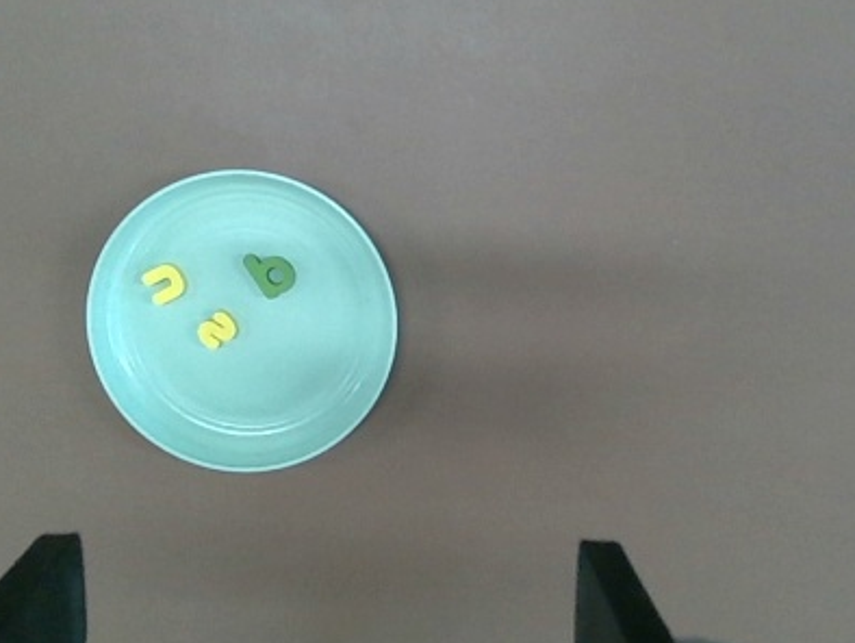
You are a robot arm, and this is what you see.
* **width of the green plate at (244, 320) in scene:** 7.9 in.
